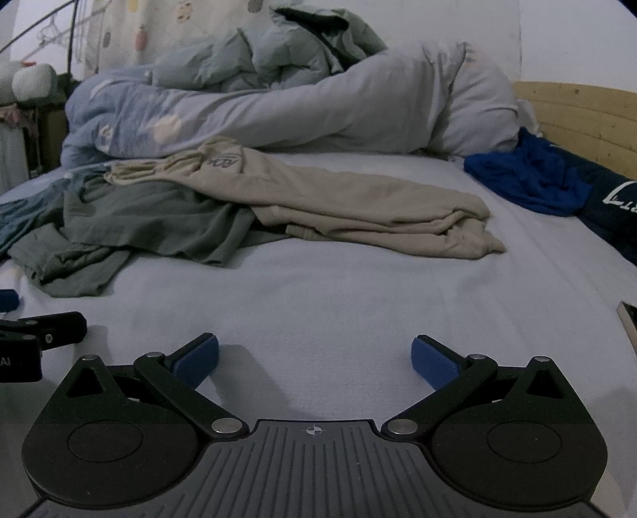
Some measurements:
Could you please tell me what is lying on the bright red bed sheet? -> The sheet is white, with clothes on it.
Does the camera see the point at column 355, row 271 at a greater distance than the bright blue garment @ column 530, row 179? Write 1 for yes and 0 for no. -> 0
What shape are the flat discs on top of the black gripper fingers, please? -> Round
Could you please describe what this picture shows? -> A black gripper with blue pads is in front of a bed with a pale sheet, scattered clothes and a bunched-up quilt.
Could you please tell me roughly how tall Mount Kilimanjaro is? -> About 5,895 metres
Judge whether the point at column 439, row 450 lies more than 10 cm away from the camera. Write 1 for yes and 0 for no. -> 0
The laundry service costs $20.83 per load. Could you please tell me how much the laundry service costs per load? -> $20.83 per load
